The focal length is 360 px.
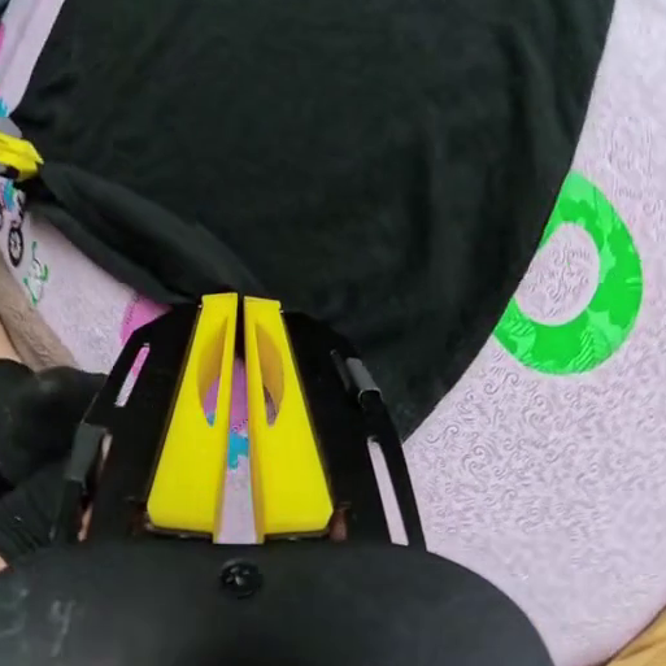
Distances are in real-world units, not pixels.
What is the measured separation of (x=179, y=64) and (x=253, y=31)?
0.10 m

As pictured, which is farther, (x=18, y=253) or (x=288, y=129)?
(x=18, y=253)

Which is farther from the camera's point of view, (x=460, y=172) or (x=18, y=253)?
(x=18, y=253)

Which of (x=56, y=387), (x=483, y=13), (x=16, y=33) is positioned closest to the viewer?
(x=483, y=13)

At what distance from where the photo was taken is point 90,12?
369 mm

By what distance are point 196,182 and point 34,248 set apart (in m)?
0.42

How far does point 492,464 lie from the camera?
31.0 centimetres

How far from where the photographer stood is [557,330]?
10.92 inches

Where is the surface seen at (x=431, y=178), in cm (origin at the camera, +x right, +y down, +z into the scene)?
(8.5, -12.3, 28.2)

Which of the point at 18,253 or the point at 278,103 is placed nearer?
the point at 278,103

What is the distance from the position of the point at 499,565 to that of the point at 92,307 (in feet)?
1.99

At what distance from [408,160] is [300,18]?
191 millimetres

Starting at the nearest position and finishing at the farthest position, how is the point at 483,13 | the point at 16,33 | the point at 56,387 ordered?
the point at 483,13, the point at 56,387, the point at 16,33

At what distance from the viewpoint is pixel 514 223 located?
268mm

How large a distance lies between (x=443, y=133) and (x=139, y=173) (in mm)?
349

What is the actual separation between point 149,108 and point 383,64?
11.35 inches

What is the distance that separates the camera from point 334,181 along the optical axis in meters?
0.31

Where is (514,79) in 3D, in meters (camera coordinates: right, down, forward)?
(0.163, -0.197, 0.243)

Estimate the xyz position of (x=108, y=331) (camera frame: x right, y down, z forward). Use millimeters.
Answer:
(-314, 3, 446)

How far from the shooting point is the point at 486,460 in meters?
0.31

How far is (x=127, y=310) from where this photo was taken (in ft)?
1.39

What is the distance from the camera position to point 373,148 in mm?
293

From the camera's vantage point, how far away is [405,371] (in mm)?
319
